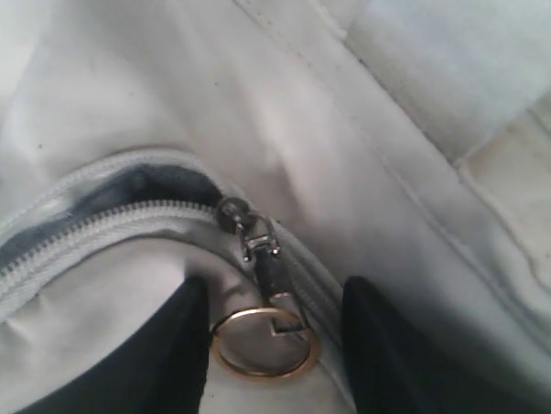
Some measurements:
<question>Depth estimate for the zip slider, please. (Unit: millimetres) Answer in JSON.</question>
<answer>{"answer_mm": 113}</answer>
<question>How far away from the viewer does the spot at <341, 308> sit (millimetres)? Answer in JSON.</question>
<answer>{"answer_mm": 116}</answer>
